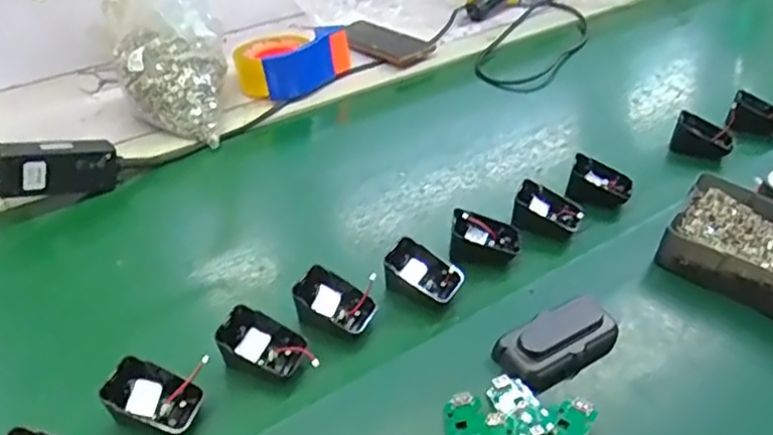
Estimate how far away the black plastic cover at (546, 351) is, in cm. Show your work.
Edge pixels: (507, 374), (608, 313)
True size ≈ 9.8 cm
Apparent size = √((608 − 507)² + (374 − 313)²) = 118 px
Focal length ≈ 660 px
Distance = focal length × true size ÷ apparent size = 660 × 9.8 ÷ 118 = 54.8 cm
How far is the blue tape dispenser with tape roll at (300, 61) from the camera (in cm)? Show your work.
Edge pixels: (237, 76), (350, 51)
True size ≈ 15.7 cm
Apparent size = √((350 − 237)² + (76 − 51)²) = 116 px
Distance = focal length × true size ÷ apparent size = 660 × 15.7 ÷ 116 = 89.3 cm
